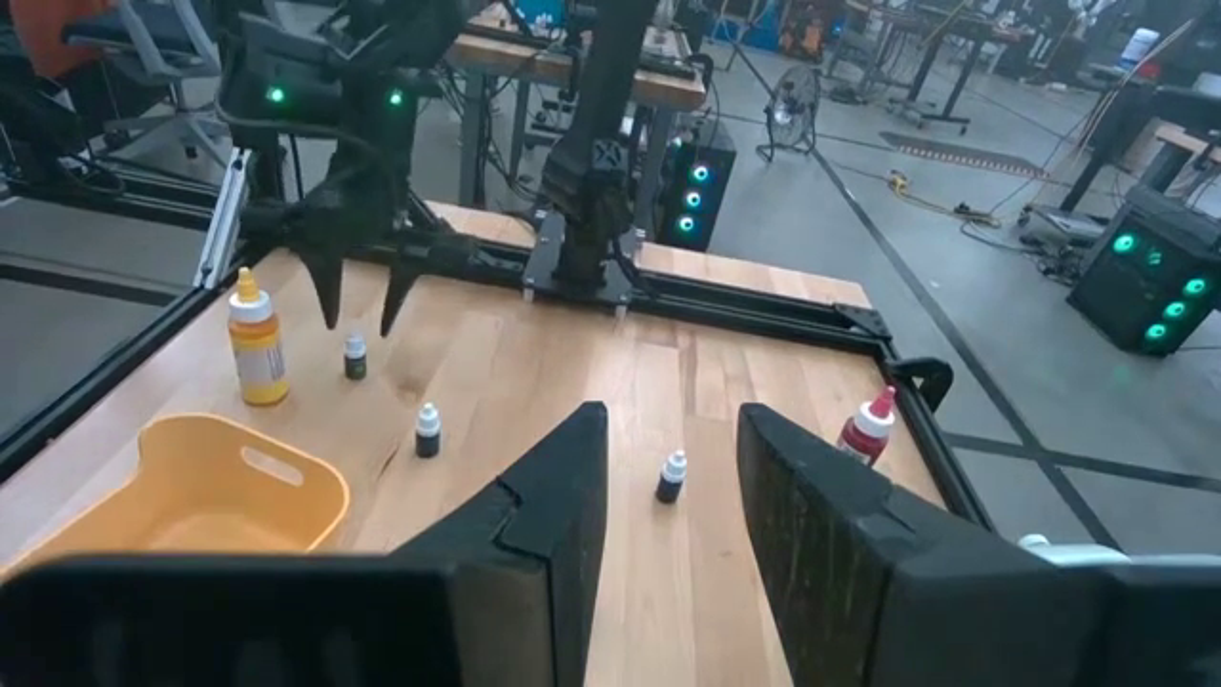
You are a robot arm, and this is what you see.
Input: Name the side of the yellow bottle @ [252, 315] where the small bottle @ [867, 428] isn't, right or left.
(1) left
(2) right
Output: 1
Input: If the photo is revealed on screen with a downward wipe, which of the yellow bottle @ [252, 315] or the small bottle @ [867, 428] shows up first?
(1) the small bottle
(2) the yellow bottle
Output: 2
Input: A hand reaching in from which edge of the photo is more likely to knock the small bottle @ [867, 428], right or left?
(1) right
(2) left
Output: 1
